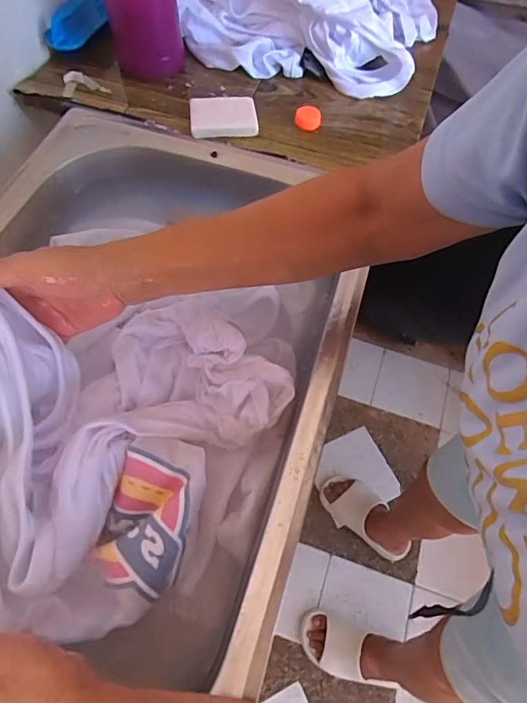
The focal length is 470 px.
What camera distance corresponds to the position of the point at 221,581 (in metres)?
0.393

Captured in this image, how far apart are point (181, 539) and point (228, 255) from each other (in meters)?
0.227

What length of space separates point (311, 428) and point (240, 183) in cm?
31.1

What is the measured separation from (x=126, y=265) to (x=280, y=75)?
42.7 centimetres

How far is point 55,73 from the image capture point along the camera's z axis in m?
0.606

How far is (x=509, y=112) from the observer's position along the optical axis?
0.225 metres

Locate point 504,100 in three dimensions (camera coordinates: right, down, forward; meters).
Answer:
(0.122, -0.127, 0.230)

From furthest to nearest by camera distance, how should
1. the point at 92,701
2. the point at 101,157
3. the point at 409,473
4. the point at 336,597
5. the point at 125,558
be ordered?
the point at 409,473, the point at 336,597, the point at 101,157, the point at 125,558, the point at 92,701

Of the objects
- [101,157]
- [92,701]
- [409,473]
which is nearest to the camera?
[92,701]

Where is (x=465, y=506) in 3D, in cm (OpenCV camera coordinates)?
(26.3, 20.0, 60.5)

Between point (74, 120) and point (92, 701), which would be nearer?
point (92, 701)

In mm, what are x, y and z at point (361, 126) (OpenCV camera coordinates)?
(127, -288, 586)

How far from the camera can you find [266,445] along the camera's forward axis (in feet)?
1.478

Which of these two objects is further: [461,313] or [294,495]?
[461,313]

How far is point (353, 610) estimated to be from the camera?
3.478 ft

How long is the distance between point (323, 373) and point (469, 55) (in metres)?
1.041

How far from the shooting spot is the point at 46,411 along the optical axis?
0.422 metres

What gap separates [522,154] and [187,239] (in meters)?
0.236

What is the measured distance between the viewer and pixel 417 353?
4.543 feet

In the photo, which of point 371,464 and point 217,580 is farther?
point 371,464

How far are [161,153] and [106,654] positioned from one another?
50.6 centimetres

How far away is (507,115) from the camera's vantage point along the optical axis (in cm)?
22.7

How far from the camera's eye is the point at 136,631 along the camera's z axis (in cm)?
36.5
